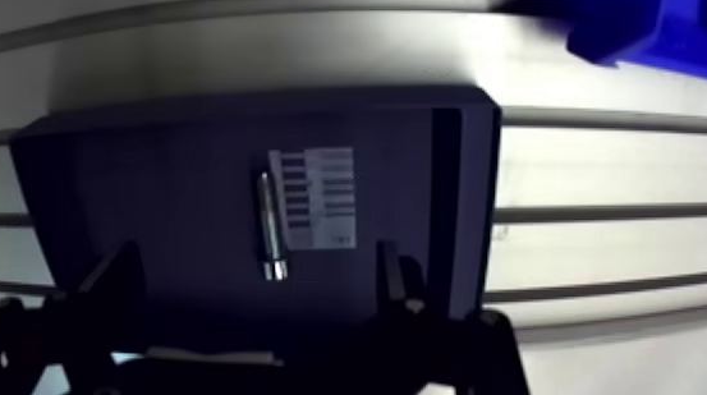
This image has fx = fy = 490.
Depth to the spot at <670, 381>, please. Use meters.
That's 0.278 meters.
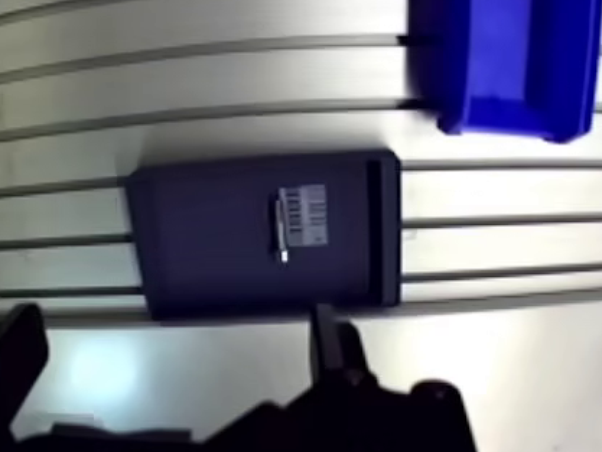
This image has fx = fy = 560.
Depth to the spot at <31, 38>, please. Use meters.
That's 0.390 meters.
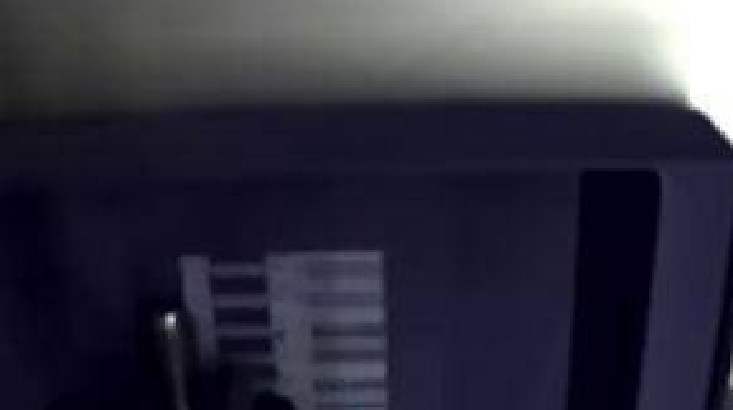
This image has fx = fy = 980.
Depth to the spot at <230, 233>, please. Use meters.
That's 0.169 meters.
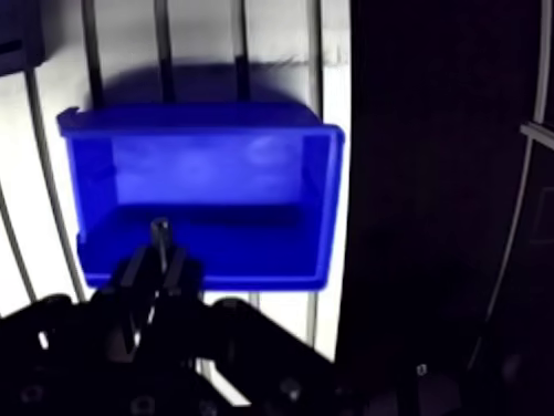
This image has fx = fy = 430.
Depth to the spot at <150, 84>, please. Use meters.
That's 0.268 meters.
